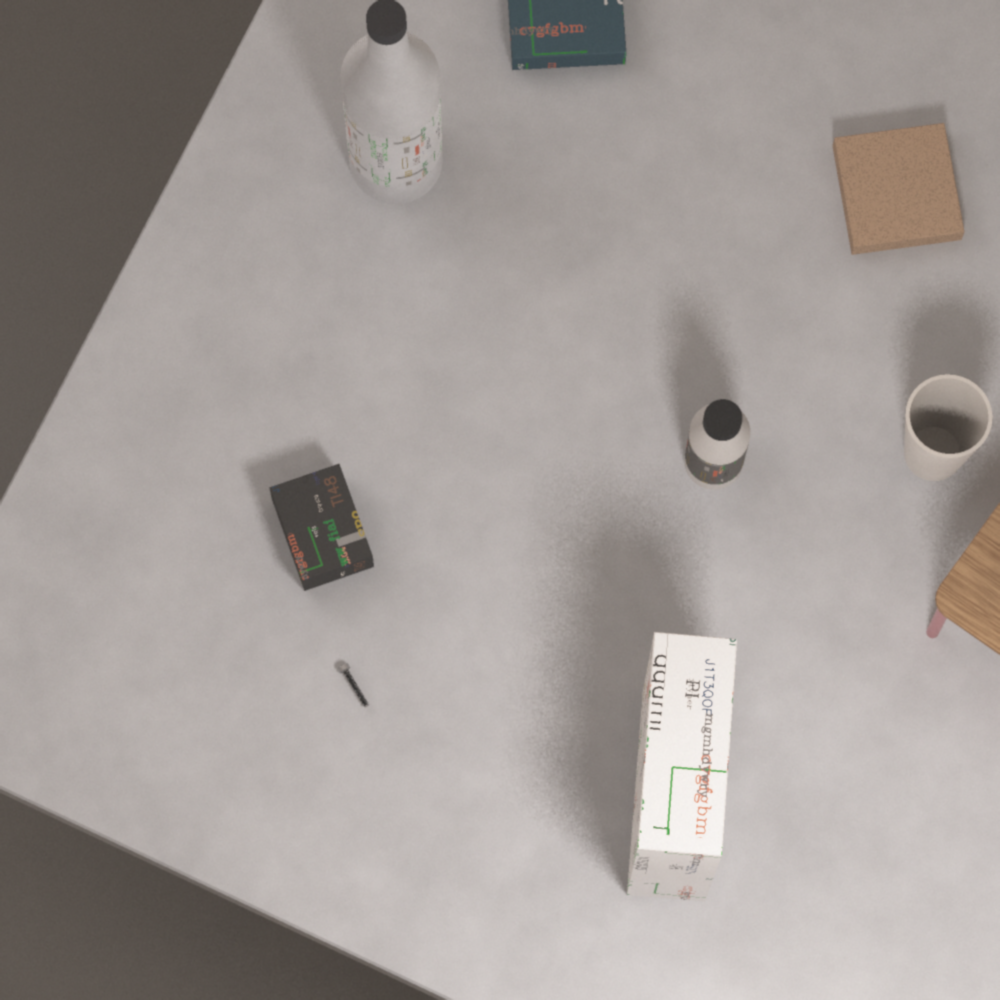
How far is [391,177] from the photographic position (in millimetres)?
2956

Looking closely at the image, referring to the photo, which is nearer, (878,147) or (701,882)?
(701,882)

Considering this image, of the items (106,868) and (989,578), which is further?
(106,868)

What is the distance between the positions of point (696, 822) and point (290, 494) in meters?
0.456

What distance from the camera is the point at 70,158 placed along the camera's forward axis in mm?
3720

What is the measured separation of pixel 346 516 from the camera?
9.544 feet

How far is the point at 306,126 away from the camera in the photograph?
3.034 meters

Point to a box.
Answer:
(682, 766)

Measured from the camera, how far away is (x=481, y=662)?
9.573ft

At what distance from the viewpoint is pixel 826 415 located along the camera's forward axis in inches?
116.98

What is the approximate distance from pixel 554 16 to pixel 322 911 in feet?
2.468

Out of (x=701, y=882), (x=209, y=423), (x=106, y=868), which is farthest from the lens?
(x=106, y=868)

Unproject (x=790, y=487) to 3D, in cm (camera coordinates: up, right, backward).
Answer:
(1.0, 23.1, -295.6)

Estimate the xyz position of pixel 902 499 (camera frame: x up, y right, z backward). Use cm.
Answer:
(0.0, 32.0, -295.3)

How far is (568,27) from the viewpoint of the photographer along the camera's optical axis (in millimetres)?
3028

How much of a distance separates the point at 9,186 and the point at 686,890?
124.8 centimetres

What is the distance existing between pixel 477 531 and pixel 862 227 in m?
0.397

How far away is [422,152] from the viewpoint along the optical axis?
2924mm
